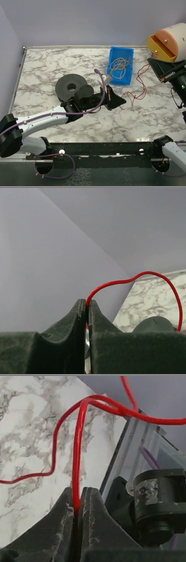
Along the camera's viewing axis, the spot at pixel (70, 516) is 107 mm out.
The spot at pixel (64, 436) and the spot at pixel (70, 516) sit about 436 mm from each other.
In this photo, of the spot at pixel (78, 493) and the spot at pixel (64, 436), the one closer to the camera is the spot at pixel (78, 493).
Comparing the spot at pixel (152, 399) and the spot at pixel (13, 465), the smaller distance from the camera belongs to the spot at pixel (13, 465).
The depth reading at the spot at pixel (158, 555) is 35 mm.
